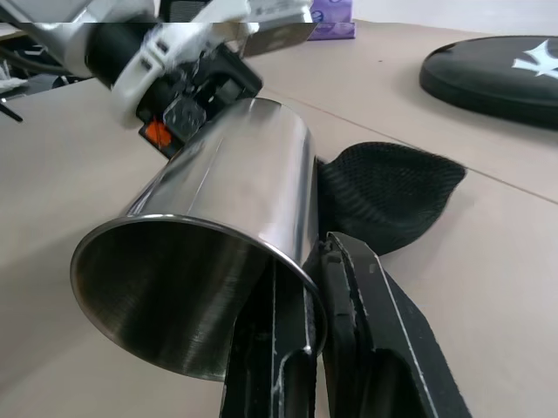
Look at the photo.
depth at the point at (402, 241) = 20 centimeters
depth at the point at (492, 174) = 25 centimeters
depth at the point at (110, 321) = 9 centimeters
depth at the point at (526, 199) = 23 centimeters
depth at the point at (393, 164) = 21 centimeters
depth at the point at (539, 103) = 29 centimeters
